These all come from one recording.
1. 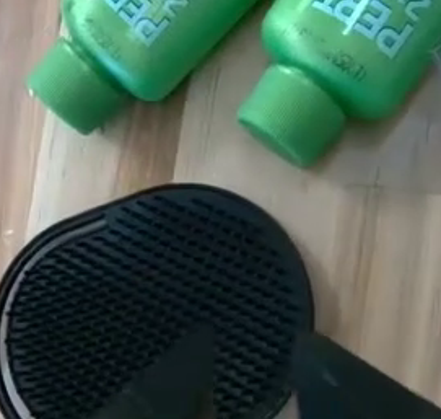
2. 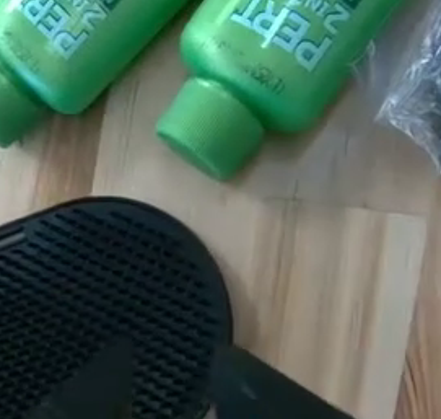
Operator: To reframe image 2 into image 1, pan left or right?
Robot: left
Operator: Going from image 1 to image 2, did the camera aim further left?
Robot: no
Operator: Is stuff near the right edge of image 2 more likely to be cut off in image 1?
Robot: yes
